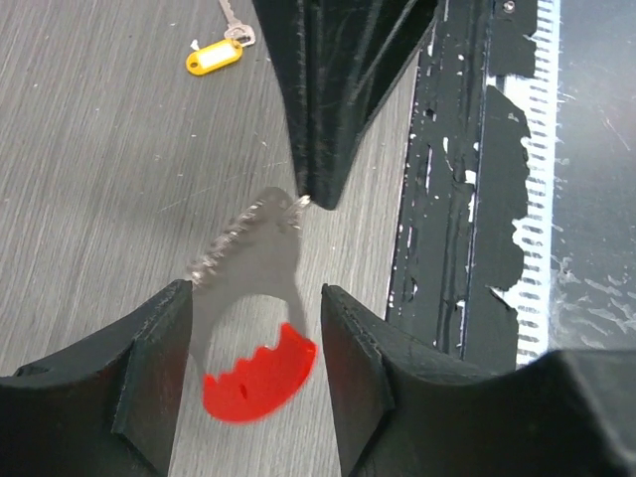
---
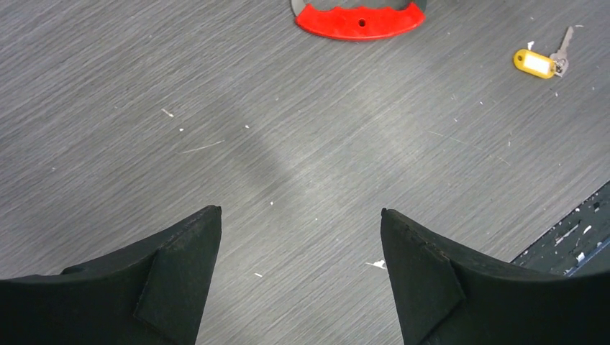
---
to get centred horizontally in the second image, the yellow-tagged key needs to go left.
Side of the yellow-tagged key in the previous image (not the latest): left.
